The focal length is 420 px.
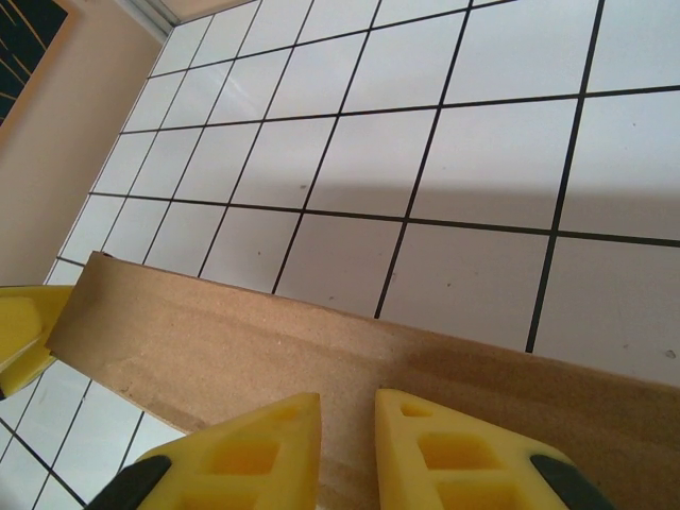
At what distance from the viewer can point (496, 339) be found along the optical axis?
24.6cm

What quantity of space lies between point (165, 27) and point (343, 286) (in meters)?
0.633

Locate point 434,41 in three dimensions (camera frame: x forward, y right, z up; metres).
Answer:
(0.361, 0.082, 0.188)

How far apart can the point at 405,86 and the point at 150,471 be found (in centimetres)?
35.8

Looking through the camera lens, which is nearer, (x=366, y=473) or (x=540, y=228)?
(x=366, y=473)

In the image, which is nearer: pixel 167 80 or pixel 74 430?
pixel 74 430

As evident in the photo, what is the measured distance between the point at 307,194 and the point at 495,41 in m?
0.194

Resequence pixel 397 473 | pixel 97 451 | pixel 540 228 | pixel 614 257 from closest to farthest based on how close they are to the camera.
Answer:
1. pixel 397 473
2. pixel 614 257
3. pixel 540 228
4. pixel 97 451

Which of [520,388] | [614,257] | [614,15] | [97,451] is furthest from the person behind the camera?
[97,451]

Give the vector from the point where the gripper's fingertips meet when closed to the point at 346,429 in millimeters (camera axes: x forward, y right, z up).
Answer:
(4, 0, -5)

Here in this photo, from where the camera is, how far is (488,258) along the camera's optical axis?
0.876 feet

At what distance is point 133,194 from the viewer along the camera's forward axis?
53.1cm

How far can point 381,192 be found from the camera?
0.330 m

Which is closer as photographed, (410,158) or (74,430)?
(410,158)

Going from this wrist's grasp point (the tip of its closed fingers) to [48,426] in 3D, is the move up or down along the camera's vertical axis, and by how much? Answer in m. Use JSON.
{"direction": "down", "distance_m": 0.143}

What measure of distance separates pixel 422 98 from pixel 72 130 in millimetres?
540

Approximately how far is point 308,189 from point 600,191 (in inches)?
8.77

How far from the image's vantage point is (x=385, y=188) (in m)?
0.329

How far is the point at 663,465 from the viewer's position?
0.225 feet

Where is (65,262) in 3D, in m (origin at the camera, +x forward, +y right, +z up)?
(0.557, -0.368, -0.005)

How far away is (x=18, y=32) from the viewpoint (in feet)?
1.842

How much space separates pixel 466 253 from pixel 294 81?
282mm

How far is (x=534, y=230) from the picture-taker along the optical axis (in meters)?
0.259

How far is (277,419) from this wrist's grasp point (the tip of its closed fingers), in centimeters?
2.2

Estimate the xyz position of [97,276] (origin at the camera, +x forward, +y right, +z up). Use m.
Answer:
(0.182, -0.106, -0.008)

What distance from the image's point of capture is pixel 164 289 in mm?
154

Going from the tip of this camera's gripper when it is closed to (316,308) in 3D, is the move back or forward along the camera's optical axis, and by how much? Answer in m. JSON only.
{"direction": "forward", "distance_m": 0.023}
